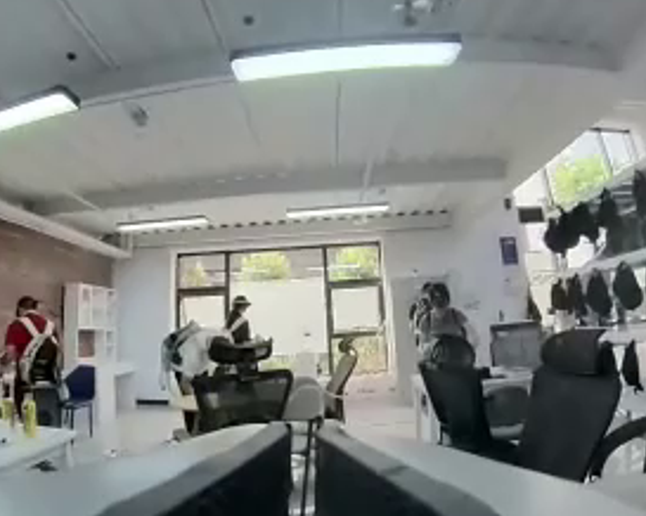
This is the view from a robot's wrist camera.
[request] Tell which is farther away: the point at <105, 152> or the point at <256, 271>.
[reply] point at <256, 271>
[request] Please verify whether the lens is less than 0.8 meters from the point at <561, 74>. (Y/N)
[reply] N.
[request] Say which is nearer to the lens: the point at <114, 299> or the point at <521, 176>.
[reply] point at <521, 176>
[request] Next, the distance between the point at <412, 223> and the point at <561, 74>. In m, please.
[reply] 3.10
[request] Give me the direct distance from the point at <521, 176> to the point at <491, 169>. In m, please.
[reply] 0.34
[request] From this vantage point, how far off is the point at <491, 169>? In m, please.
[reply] 3.72
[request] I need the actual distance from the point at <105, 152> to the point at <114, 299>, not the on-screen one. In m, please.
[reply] 2.76
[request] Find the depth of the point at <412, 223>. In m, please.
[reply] 5.03
